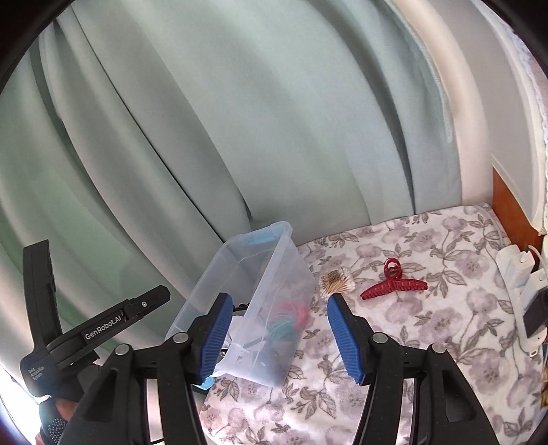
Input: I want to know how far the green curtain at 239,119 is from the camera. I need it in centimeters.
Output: About 34.4 centimeters
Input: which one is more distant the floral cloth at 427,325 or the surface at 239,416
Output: The surface at 239,416
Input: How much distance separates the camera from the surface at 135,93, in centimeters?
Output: About 31.5 centimeters
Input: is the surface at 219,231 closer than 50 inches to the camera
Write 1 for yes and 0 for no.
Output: 1
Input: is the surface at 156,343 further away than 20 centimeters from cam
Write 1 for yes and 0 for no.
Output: 1
